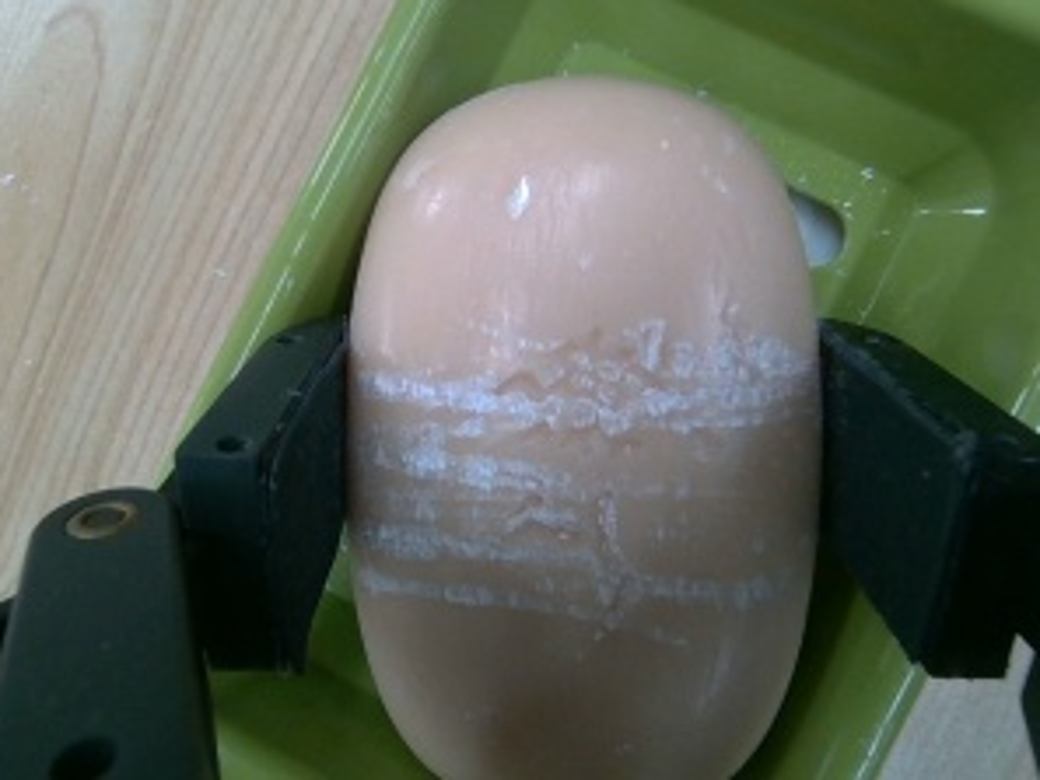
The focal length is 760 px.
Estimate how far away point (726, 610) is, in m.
0.075
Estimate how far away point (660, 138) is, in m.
0.080
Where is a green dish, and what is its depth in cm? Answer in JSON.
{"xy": [954, 103], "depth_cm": 10.7}
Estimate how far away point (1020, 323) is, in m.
0.099
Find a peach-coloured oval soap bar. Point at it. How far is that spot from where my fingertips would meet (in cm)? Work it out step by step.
Where the fingertips would meet: at (565, 374), depth ≈ 11.2 cm
Peach-coloured oval soap bar: at (586, 442), depth ≈ 7.4 cm
Forward = object depth − fingertip depth = 7.4 − 11.2 = -3.8 cm
Right of the fingertips ≈ -0.1 cm
Down from the fingertips ≈ 0.6 cm
Straight-line distance = √(forward² + right² + down²) = √((-3.8)² + (-0.1)² + 0.6²) = 3.8 cm
